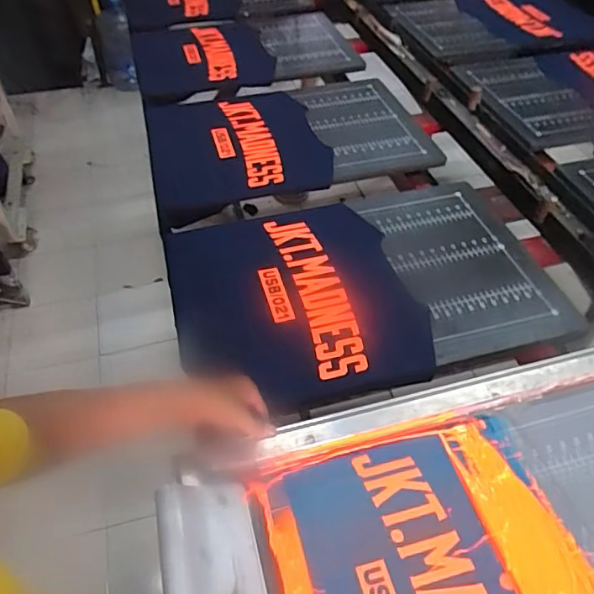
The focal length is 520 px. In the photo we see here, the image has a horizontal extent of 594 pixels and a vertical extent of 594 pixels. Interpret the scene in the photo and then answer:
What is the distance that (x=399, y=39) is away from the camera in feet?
4.411

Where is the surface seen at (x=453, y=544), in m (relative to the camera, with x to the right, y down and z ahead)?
(0.172, 0.273, 0.562)

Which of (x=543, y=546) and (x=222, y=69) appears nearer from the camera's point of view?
(x=543, y=546)

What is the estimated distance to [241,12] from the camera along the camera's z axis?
59.67 inches

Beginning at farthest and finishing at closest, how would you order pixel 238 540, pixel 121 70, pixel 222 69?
pixel 121 70 > pixel 222 69 > pixel 238 540

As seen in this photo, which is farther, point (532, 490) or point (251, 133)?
point (251, 133)

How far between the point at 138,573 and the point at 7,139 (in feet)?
5.575

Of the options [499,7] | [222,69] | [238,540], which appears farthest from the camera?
[499,7]

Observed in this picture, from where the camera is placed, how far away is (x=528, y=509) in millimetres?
584

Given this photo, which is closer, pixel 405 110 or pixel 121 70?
pixel 405 110

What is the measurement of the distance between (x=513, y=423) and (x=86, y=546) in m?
1.134

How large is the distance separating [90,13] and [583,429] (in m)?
2.736

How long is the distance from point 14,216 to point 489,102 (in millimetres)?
1616

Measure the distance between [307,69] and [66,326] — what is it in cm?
112.2

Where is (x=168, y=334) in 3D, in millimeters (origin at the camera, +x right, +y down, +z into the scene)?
(-425, 126, 1704)

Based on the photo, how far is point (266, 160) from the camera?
3.413 ft

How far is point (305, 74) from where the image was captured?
134.3cm

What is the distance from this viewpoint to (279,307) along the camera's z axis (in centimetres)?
79.6

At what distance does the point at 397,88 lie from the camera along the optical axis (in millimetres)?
1259

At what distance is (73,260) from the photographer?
6.227 ft

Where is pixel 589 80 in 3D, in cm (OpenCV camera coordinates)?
(76.0, -56.3, 135.7)

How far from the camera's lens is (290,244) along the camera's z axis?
0.891 meters

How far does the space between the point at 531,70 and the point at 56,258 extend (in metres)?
1.642
